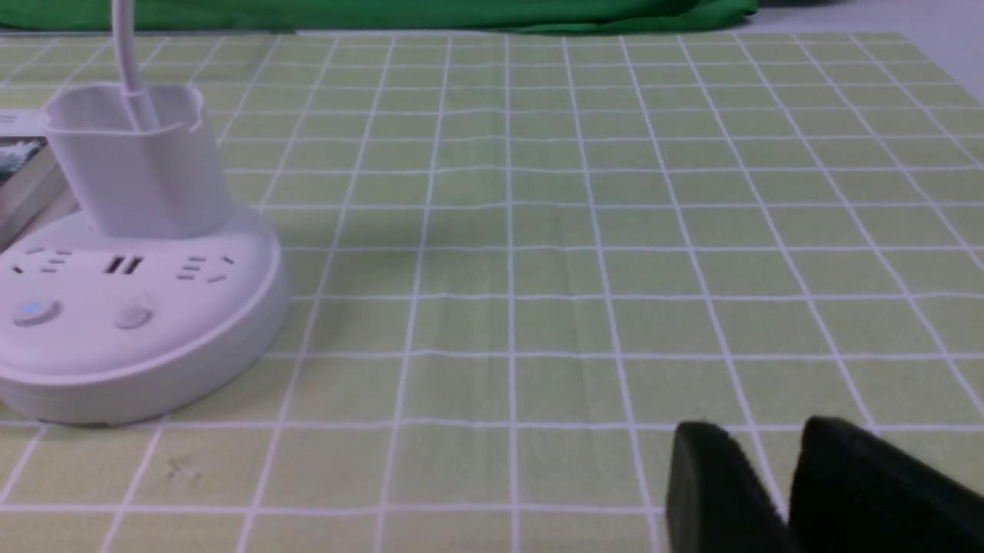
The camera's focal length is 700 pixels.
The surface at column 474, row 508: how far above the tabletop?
0 mm
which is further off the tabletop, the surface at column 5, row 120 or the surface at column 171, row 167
the surface at column 171, row 167
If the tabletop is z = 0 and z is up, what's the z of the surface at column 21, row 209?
26 mm
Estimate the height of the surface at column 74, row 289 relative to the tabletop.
33 mm
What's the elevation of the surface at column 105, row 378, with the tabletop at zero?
28 mm
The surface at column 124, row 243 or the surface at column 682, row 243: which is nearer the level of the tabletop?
the surface at column 682, row 243
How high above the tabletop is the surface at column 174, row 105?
86 mm
